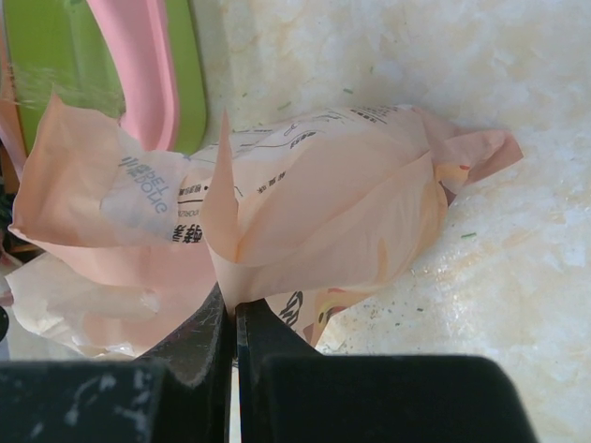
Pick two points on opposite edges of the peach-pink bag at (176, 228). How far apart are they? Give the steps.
Actual size: about 27.9 cm
Opposite edges: (12, 225), (437, 234)
Size in pixels = sqrt((437 - 12)^2 + (234 - 225)^2) = 425 px
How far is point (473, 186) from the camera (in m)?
0.299
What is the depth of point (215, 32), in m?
0.432
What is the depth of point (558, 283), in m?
0.272
